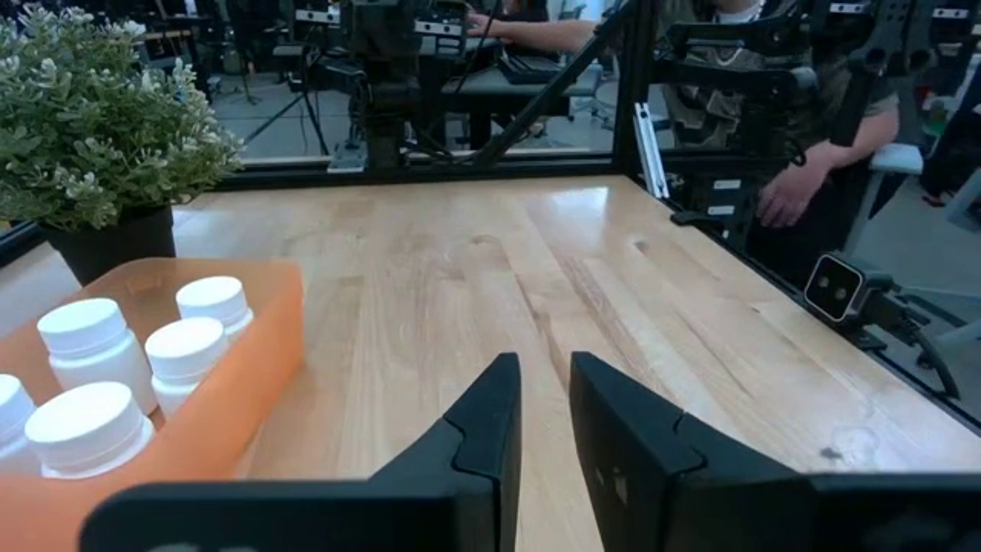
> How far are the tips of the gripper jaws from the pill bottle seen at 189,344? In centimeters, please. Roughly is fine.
22 cm
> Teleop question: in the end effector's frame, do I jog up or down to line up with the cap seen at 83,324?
Down
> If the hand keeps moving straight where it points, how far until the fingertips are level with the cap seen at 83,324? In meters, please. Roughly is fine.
0.14 m
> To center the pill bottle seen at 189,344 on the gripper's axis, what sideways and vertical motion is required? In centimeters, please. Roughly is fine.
17 cm left; 6 cm down
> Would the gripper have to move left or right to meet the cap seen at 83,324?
Left
